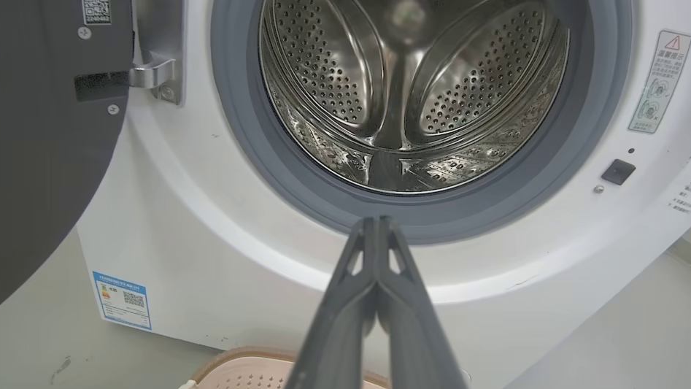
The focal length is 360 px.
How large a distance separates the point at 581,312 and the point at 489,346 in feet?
0.41

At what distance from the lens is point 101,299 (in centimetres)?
50.8

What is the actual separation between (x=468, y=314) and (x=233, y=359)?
281 millimetres

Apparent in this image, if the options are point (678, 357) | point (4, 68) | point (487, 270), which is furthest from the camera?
point (678, 357)

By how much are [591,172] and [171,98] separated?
1.274 ft

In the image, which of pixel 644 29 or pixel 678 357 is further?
pixel 678 357

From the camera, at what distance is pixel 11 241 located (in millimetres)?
270

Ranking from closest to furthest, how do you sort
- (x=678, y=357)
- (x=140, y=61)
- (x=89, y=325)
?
(x=140, y=61) < (x=89, y=325) < (x=678, y=357)

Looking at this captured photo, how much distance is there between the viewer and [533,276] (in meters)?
0.37

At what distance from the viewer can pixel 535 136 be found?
1.161 feet

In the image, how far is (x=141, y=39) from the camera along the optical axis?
0.30m

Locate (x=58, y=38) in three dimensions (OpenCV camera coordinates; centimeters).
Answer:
(-17.3, -9.4, 22.7)

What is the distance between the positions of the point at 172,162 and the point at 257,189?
0.08m

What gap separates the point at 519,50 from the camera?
0.62m

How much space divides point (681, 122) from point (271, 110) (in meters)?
0.39

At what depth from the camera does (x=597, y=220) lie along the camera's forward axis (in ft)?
1.09

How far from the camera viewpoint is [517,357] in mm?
461

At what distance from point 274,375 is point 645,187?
45.8 centimetres

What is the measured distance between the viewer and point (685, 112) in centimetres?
26.2

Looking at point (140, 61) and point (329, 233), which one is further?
point (329, 233)

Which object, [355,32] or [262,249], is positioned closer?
[262,249]

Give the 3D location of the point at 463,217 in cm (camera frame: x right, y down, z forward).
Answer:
(12.2, 2.5, 36.3)

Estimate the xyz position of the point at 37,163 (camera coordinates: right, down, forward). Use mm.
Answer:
(-208, -21, 256)
